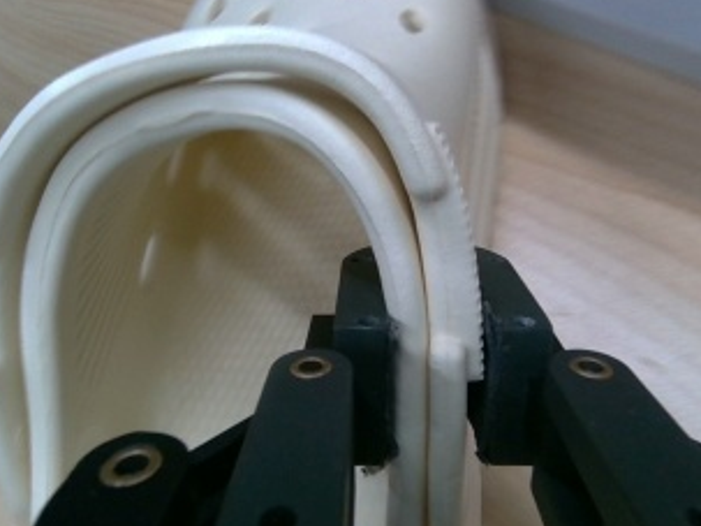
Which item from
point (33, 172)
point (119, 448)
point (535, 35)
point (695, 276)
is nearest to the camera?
point (119, 448)

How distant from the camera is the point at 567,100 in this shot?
0.165 metres

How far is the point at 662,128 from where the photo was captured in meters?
0.150

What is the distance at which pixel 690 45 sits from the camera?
0.499 feet

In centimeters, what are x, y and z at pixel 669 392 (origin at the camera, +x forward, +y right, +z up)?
(12.3, 8.1, -3.3)

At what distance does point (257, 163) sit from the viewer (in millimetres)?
188

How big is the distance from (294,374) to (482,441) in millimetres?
32

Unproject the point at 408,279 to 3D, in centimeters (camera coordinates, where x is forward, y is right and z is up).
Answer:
(7.9, 0.9, -0.3)

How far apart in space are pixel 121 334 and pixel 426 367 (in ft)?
0.315

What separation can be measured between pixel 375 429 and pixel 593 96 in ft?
0.460

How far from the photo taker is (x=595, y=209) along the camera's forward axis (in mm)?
147

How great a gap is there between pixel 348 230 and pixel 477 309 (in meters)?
0.098

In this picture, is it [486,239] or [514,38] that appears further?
[514,38]

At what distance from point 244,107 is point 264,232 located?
10.1 cm

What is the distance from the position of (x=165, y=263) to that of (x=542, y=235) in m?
0.122

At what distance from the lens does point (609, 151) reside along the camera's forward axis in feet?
0.502

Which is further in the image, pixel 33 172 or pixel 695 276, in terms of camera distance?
pixel 695 276

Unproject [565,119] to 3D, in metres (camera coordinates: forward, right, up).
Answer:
(0.162, 0.072, 0.048)

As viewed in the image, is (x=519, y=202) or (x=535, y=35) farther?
(x=535, y=35)

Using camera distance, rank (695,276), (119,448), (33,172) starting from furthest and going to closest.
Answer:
(695,276) → (33,172) → (119,448)

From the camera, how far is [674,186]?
14.2 cm

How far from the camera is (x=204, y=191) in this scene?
0.185 metres

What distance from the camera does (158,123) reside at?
87mm
